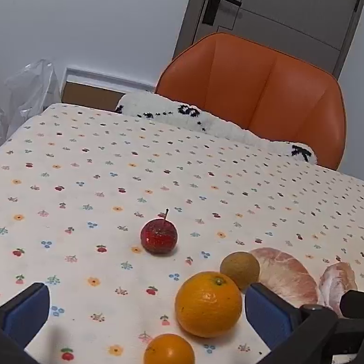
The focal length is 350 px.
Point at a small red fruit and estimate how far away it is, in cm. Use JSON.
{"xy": [159, 235], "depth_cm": 24.4}
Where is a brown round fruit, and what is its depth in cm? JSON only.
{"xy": [240, 269], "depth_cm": 23.1}
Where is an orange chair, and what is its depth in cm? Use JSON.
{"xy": [256, 94], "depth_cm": 82.7}
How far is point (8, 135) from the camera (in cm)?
146.7
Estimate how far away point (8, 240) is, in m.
0.220
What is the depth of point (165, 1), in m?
1.428
